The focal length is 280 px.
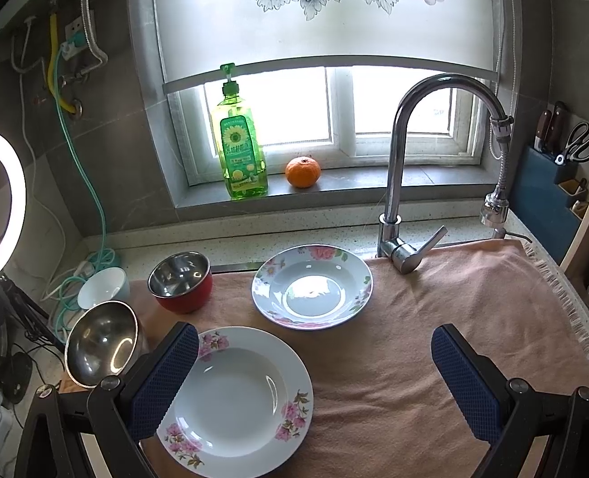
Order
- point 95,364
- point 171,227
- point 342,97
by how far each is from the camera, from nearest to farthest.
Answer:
point 95,364
point 342,97
point 171,227

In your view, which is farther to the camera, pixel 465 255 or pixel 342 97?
pixel 342 97

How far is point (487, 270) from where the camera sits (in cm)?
39.6

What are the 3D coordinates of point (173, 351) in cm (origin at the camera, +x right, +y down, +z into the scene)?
(-4.6, 4.2, 9.1)

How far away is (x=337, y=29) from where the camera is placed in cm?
42.7

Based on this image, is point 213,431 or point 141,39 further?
point 141,39

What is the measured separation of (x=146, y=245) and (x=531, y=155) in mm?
960

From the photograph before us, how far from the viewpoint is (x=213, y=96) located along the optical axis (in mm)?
575

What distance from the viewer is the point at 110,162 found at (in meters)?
0.52

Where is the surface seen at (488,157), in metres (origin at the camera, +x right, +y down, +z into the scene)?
(0.502, -0.217, 0.575)

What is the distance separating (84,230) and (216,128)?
50.3 centimetres

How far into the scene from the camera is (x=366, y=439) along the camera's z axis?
0.24m

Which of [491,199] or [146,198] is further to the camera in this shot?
[146,198]

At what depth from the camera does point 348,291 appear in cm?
41.0

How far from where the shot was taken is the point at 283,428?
24.7 centimetres

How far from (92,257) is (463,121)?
1053 mm

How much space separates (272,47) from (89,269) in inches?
24.48

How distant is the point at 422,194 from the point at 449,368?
0.56 meters

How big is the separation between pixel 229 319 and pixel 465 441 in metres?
0.36

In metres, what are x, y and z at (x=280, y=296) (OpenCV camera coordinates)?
(-0.023, 0.088, 0.421)

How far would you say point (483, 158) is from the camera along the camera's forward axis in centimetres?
59.9

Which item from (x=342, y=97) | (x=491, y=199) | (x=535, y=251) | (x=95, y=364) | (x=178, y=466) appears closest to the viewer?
(x=178, y=466)

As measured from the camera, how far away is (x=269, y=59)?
0.47 meters
